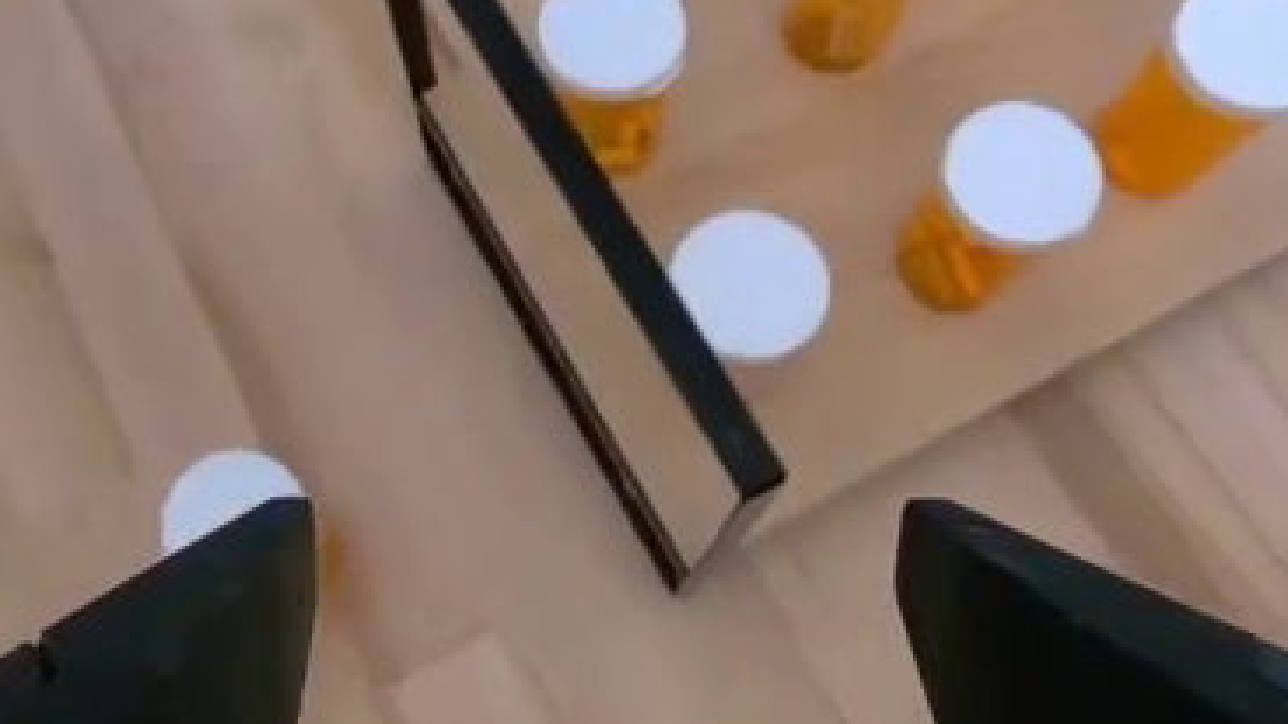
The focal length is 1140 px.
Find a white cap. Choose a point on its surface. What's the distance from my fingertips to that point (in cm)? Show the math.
Where the fingertips would meet: pixel (624, 539), depth ≈ 10.9 cm
White cap: pixel (750, 274), depth ≈ 32.2 cm
Ahead = object depth - fingertip depth = 32.2 - 10.9 = 21.3 cm
Right of the fingertips ≈ 5.6 cm
Down from the fingertips ≈ -3.9 cm
Straight-line distance = √(ahead² + right² + down²) = √(21.3² + 5.6² + (-3.9)²) = 22.4 cm
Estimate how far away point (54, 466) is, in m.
0.431
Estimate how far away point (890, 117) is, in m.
0.411
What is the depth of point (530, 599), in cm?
40.6
